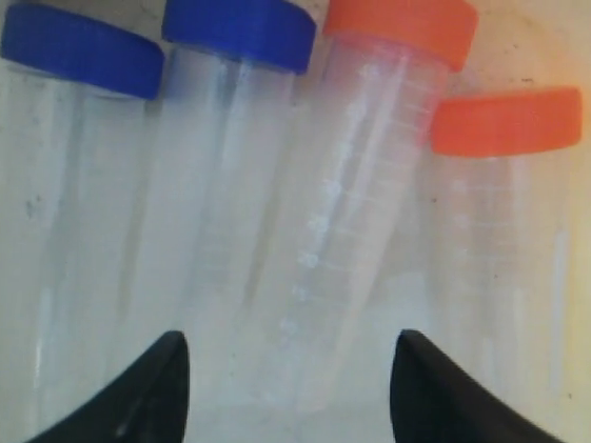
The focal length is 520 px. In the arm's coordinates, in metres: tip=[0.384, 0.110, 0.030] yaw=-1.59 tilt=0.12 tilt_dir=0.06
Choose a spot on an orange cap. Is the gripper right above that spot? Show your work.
Orange cap: at (529, 121)
Where the gripper would land: (291, 314)
Error right in the picture ≈ 0.052 m
Error up in the picture ≈ 0.057 m
Picture right, in the arm's axes = (cos(yaw), sin(yaw)) = (cos(-1.59), sin(-1.59)) = (-0.019, -1.000)
Picture up, in the arm's axes = (-sin(yaw), cos(yaw)) = (1.000, -0.019)
Move = error right × picture right + error up × picture up = 0.052 × (-0.019, -1.000) + 0.057 × (1.000, -0.019) = (0.056, -0.053) m
Goal = tip + move = (0.384, 0.110) + (0.056, -0.053) = (0.440, 0.057) m
Distance to move = √(0.056² + (-0.053)²) = 0.077 m
Lined up (within 0.02 m)? 0.077 ≥ 0.02, so no
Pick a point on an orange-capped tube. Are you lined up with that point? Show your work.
Orange-capped tube: at (498, 178)
Where the gripper would land: (291, 314)
Error right in the picture ≈ 0.054 m
Error up in the picture ≈ 0.042 m
Picture right, in the arm's axes = (cos(yaw), sin(yaw)) = (cos(-1.59), sin(-1.59)) = (-0.019, -1.000)
Picture up, in the arm's axes = (-sin(yaw), cos(yaw)) = (1.000, -0.019)
Move = error right × picture right + error up × picture up = 0.054 × (-0.019, -1.000) + 0.042 × (1.000, -0.019) = (0.041, -0.055) m
Goal = tip + move = (0.384, 0.110) + (0.041, -0.055) = (0.425, 0.055) m
Distance to move = √(0.041² + (-0.055)²) = 0.069 m
Lined up (within 0.02 m)? 0.069 ≥ 0.02, so no
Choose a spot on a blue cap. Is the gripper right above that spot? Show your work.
Blue cap: at (70, 46)
Where the gripper would land: (291, 314)
Error right in the picture ≈ -0.048 m
Error up in the picture ≈ 0.070 m
Picture right, in the arm's axes = (cos(yaw), sin(yaw)) = (cos(-1.59), sin(-1.59)) = (-0.019, -1.000)
Picture up, in the arm's axes = (-sin(yaw), cos(yaw)) = (1.000, -0.019)
Move = error right × picture right + error up × picture up = -0.048 × (-0.019, -1.000) + 0.070 × (1.000, -0.019) = (0.071, 0.047) m
Goal = tip + move = (0.384, 0.110) + (0.071, 0.047) = (0.455, 0.157) m
Distance to move = √(0.071² + 0.047²) = 0.085 m
Lined up (within 0.02 m)? 0.085 ≥ 0.02, so no
